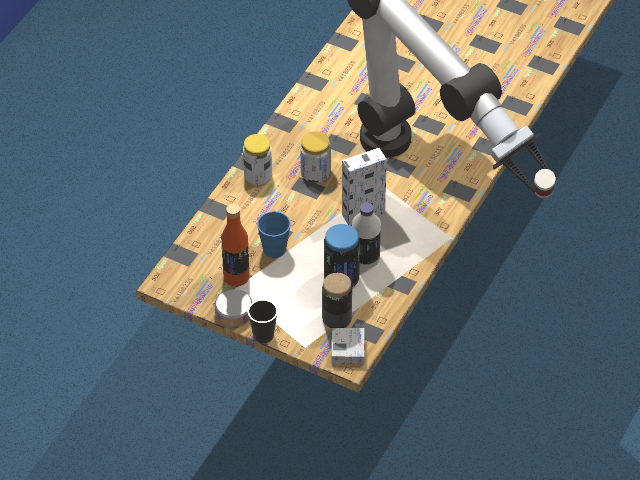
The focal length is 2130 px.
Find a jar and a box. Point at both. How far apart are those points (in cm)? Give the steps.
Jar: at (342, 252), depth ≈ 473.2 cm
Box: at (348, 346), depth ≈ 469.2 cm
Difference in the image plane ≈ 20.8 cm
Depth difference = 473.2 - 469.2 = 4.0 cm
Total distance = √(difference in the image plane² + depth difference²) = √(20.8² + 4.0²) = 21.2 cm
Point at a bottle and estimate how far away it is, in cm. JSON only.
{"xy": [544, 183], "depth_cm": 462.1}
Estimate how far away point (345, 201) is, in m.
4.922
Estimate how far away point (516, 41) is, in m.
5.368
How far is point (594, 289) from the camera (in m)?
5.811
